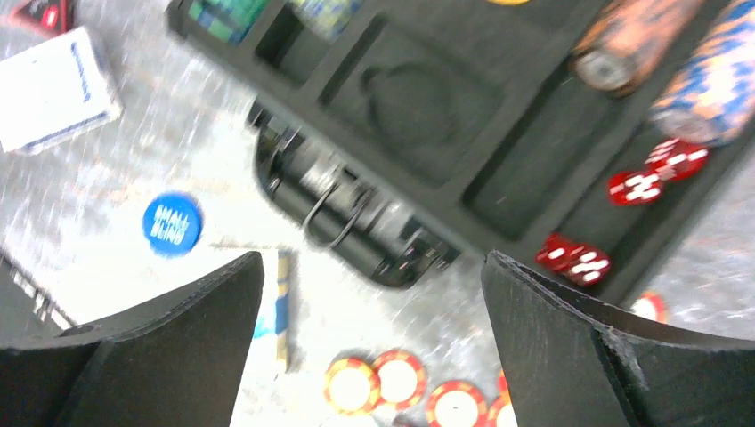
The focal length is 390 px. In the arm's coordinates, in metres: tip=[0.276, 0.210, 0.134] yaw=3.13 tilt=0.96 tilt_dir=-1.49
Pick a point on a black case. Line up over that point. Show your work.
Black case: at (442, 97)
Spot straight below the gripper: (396, 249)
Gap right in the picture ≈ 0.031 m
Gap up in the picture ≈ 0.094 m
Picture right, in the arm's axes = (cos(yaw), sin(yaw)) = (cos(3.13), sin(3.13)) = (-1.000, 0.012)
Picture up, in the arm's axes = (-sin(yaw), cos(yaw)) = (-0.012, -1.000)
Move = gap right · picture right + gap up · picture up = 0.031 · (-1.000, 0.012) + 0.094 · (-0.012, -1.000) = (-0.032, -0.094) m
Goal = tip + move = (0.276, 0.210) + (-0.032, -0.094) = (0.244, 0.116) m
Distance to move = √((-0.032)² + (-0.094)²) = 0.099 m
Already lined up (within 0.02 m)? 0.099 ≥ 0.02, so no
